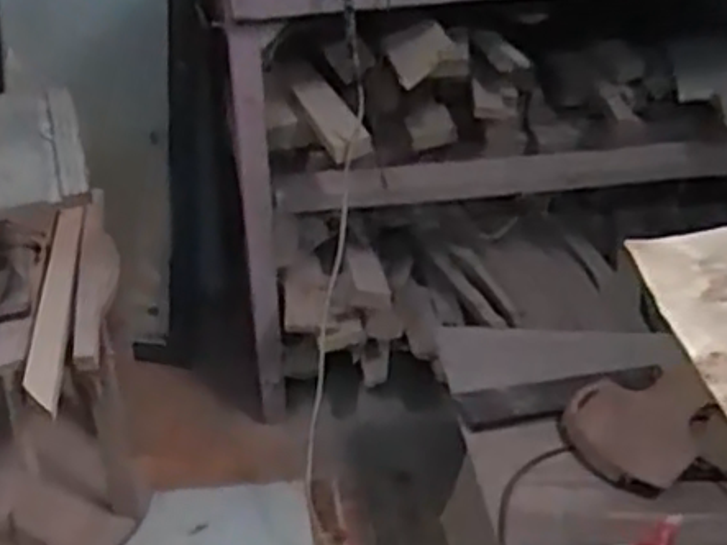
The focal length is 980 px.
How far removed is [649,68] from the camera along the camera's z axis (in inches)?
67.78

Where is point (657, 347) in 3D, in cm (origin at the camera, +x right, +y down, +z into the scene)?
(46.0, 11.9, 160.6)

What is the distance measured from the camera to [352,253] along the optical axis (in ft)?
5.58

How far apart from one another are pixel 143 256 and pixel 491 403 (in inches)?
33.24

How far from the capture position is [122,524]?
5.336 feet

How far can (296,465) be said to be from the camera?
1818mm

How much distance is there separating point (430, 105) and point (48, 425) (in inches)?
34.94

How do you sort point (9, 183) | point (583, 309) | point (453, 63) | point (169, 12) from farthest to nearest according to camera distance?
point (583, 309), point (169, 12), point (453, 63), point (9, 183)

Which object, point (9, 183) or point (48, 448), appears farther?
point (48, 448)

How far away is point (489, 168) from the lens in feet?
5.35

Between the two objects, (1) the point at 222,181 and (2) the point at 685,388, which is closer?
(2) the point at 685,388

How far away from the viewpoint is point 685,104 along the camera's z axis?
5.582 feet

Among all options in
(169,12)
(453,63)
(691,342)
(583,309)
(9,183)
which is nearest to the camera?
(691,342)

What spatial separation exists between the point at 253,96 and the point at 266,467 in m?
0.79

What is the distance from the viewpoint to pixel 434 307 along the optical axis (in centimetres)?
183.9

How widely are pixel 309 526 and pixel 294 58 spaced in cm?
78.0

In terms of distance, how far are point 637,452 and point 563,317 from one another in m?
0.45

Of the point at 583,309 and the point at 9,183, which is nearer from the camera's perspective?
the point at 9,183

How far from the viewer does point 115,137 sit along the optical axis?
6.167 feet

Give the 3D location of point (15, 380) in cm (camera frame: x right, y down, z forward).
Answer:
(-47.1, 14.5, 128.4)

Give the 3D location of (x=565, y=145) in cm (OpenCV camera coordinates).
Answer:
(35.1, -22.2, 178.5)

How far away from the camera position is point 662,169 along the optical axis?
5.355 feet

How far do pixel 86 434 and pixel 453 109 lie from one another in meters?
0.89
